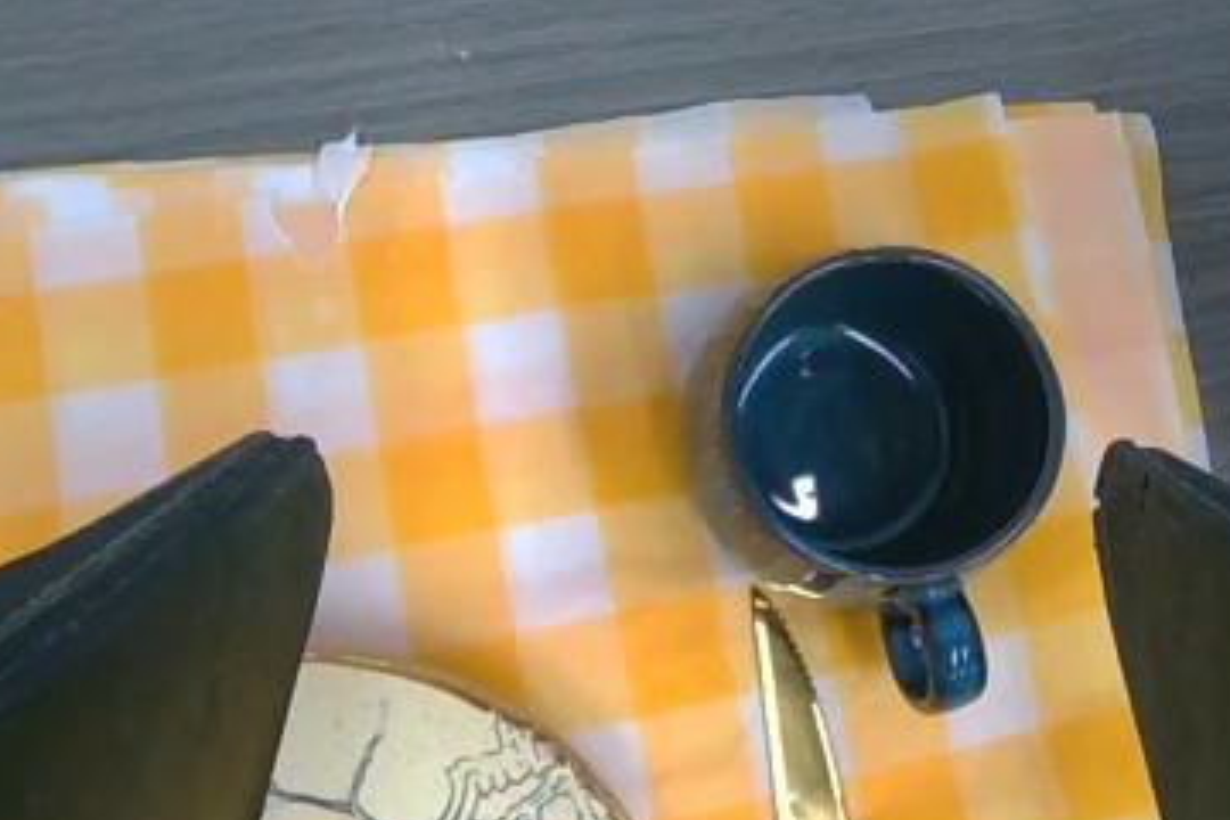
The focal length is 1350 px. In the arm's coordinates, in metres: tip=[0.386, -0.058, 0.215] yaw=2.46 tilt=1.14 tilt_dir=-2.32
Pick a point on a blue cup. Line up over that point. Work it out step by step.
Blue cup: at (890, 391)
Where the gripper would land: (607, 574)
Offset right in the picture ≈ 0.071 m
Offset up in the picture ≈ 0.046 m
Picture right, in the arm's axes = (cos(yaw), sin(yaw)) = (cos(2.46), sin(2.46)) = (-0.777, 0.630)
Picture up, in the arm's axes = (-sin(yaw), cos(yaw)) = (-0.630, -0.777)
Move = offset right × picture right + offset up × picture up = 0.071 × (-0.777, 0.630) + 0.046 × (-0.630, -0.777) = (-0.084, 0.009) m
New position = tip + move = (0.386, -0.058) + (-0.084, 0.009) = (0.302, -0.049) m
Length of the move = √((-0.084)² + 0.009²) = 0.084 m
Lined up already (within 0.02 m)? 0.084 ≥ 0.02, so no
